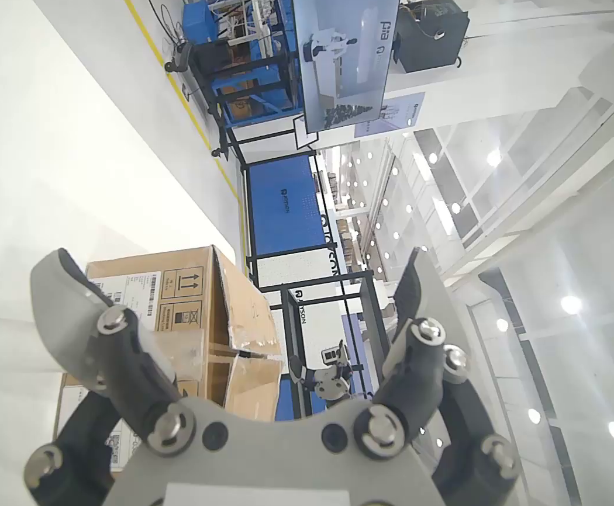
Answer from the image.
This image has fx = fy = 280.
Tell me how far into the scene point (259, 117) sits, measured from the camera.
337.9 cm.
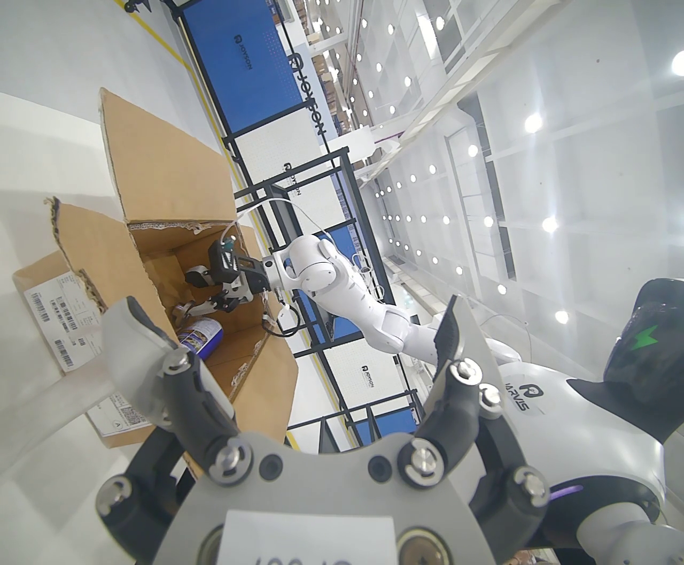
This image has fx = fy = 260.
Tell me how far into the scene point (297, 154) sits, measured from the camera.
298.0 cm.
